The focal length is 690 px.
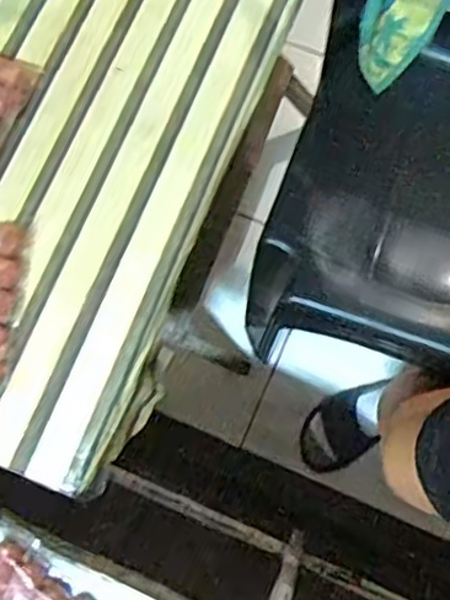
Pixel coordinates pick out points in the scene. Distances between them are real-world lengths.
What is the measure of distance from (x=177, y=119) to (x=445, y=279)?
0.355 m

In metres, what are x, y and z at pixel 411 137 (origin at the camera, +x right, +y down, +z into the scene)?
(0.230, -0.201, 0.814)

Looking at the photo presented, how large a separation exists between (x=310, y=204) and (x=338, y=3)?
25.3 centimetres

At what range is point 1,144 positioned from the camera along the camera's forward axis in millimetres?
642

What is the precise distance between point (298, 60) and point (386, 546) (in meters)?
0.909

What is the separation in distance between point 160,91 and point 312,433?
0.777 metres

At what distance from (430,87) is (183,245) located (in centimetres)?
41.1

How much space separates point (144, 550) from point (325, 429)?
1.150ft

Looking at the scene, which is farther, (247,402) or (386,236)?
(247,402)

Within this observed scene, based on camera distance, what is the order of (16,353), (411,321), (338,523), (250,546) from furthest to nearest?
(338,523), (250,546), (411,321), (16,353)

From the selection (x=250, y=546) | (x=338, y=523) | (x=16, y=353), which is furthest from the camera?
(x=338, y=523)

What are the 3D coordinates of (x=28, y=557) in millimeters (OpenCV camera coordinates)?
(-157, 206, 640)

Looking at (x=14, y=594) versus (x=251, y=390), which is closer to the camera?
(x=14, y=594)

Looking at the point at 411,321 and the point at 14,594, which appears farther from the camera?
the point at 411,321

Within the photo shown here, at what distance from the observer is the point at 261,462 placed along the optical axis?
1.273 m

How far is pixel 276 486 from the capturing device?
1.255m

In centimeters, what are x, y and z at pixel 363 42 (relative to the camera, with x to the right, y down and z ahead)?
(17.2, -32.2, 81.4)

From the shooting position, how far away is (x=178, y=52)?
2.056 feet

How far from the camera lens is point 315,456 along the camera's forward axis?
4.044 ft

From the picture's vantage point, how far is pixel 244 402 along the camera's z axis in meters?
1.313

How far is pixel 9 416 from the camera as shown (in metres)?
0.611

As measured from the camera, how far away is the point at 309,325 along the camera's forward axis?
0.913 m

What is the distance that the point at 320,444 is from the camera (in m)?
1.231
